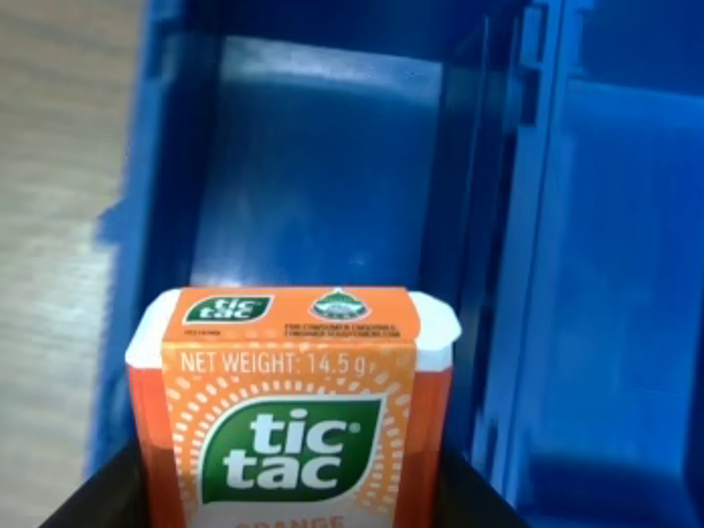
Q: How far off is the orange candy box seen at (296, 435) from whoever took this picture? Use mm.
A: about 71 mm
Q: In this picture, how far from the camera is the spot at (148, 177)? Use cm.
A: about 15.1 cm
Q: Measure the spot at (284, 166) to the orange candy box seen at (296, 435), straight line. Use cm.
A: about 17.2 cm
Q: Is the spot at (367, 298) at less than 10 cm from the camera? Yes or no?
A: yes
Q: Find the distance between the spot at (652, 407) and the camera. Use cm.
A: about 24.8 cm
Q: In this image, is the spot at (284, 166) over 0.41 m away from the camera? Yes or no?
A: no
